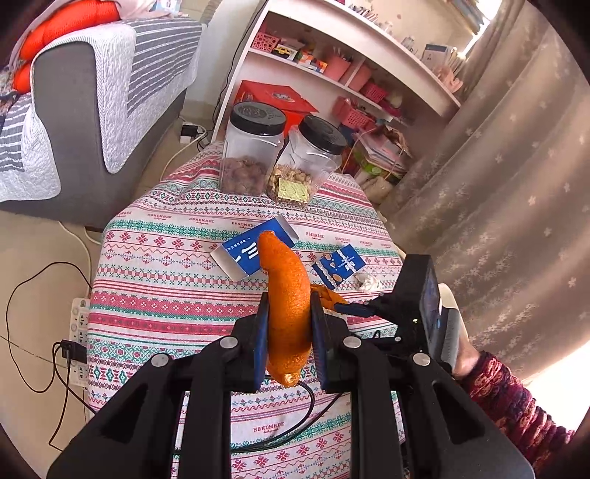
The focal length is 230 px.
> Width across the long orange peel, please. Report lengths in mm.
19 mm
